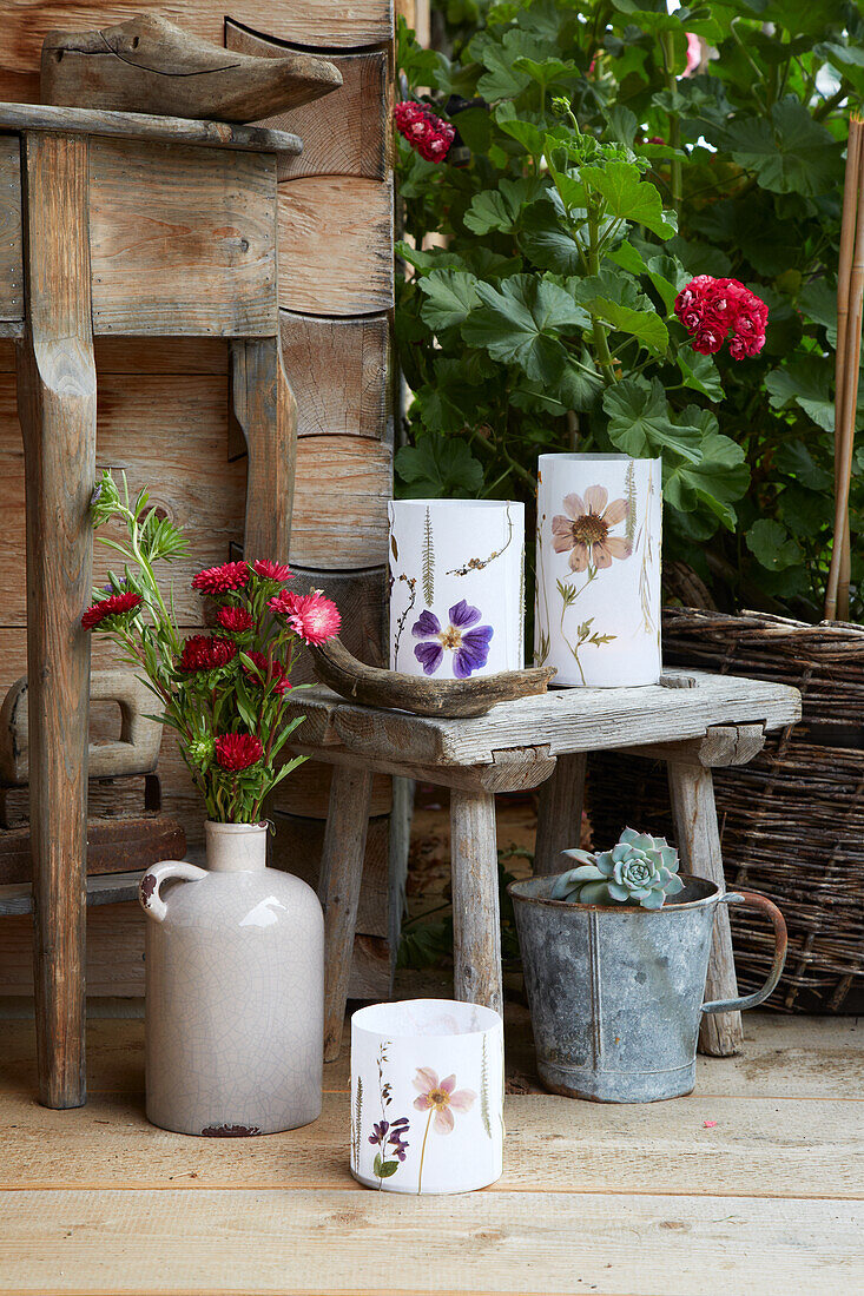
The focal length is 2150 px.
The breadth of the lantern with pink cosmos flower at (600, 568) is about 0.11 metres.
The breadth of the wooden stool leg at (55, 584) is about 0.04 metres.
The breadth of the crackle glaze vase at (232, 992) is about 0.14 metres.
The larger object between the lantern with pink cosmos flower at (600, 568) and the wooden stool leg at (55, 584) turns out to be the wooden stool leg.
